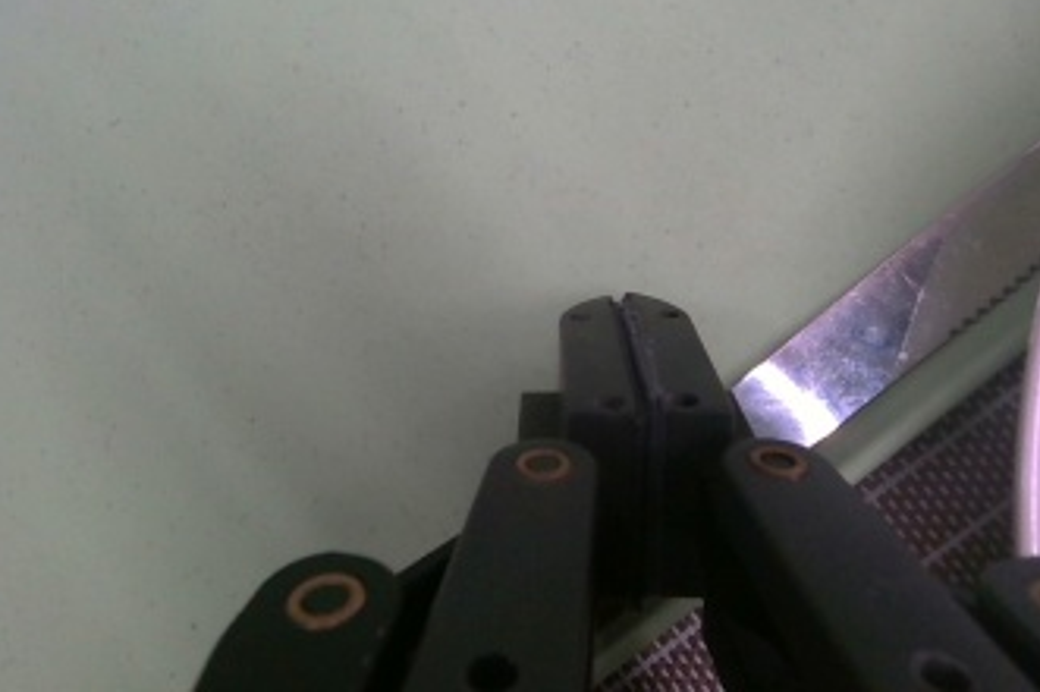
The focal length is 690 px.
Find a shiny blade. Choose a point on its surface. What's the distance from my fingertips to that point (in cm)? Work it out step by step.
Where the fingertips would meet: at (609, 353), depth ~ 11.2 cm
Shiny blade: at (978, 253), depth ~ 10.7 cm
Ahead = object depth - fingertip depth = 10.7 - 11.2 = -0.5 cm
Right of the fingertips ~ 5.8 cm
Down from the fingertips ~ -1.6 cm
Distance = sqrt(ahead**2 + right**2 + down**2) = sqrt((-0.5)**2 + 5.8**2 + (-1.6)**2) = 6.0 cm
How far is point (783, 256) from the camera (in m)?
0.113
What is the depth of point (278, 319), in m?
0.122
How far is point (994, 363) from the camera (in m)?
0.101
